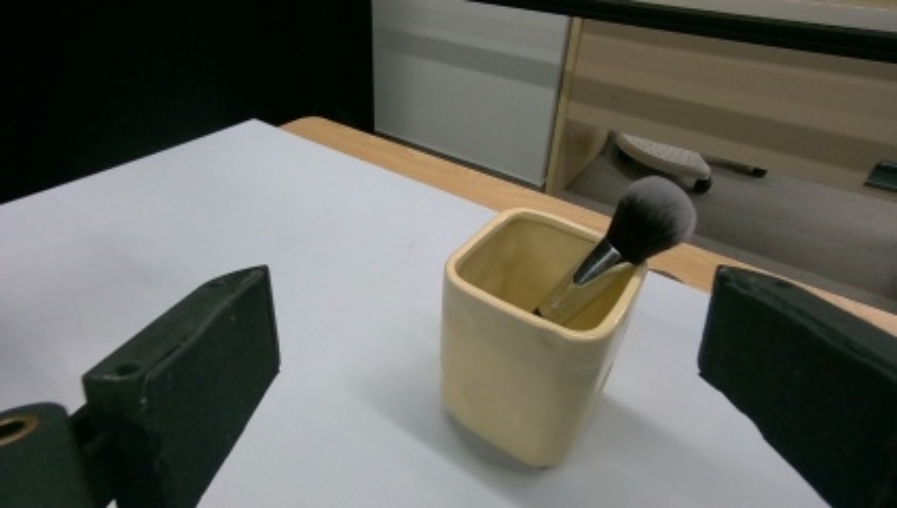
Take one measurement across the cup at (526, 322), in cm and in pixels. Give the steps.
True span ≈ 12.8 cm
Edges: (483, 439), (564, 221)
Apparent span = √((564 - 483)² + (439 - 221)²) = 233 px
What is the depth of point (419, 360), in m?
0.311
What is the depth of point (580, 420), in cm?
22.5
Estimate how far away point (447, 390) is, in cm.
25.7
